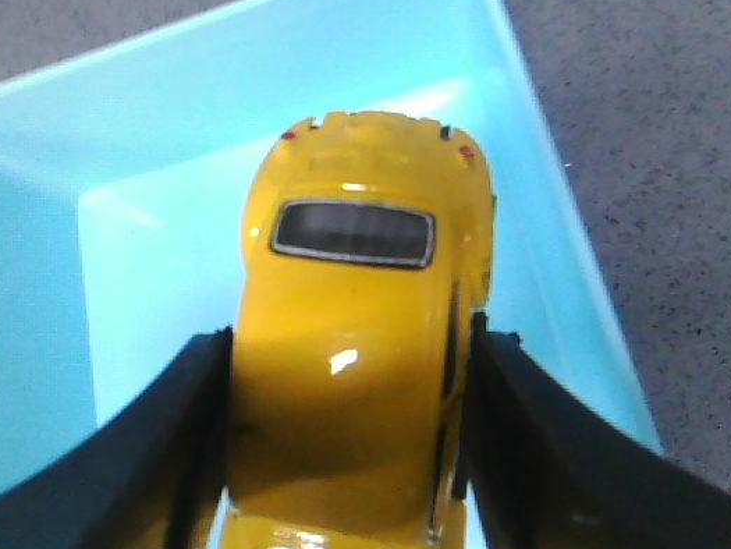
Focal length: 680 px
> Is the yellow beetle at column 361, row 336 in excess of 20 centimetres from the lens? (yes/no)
No
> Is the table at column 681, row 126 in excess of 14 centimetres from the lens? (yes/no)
Yes
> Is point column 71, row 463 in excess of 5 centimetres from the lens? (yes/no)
Yes
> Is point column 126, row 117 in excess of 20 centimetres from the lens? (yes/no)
Yes
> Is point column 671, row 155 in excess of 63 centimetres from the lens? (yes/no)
No
